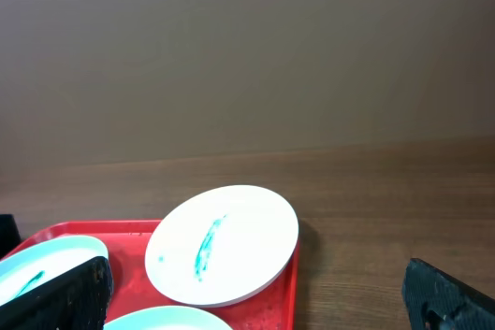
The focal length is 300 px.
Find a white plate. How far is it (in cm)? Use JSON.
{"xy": [238, 218], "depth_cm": 40.5}
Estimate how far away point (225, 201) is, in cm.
42.6
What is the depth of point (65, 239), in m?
0.423
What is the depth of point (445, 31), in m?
0.493
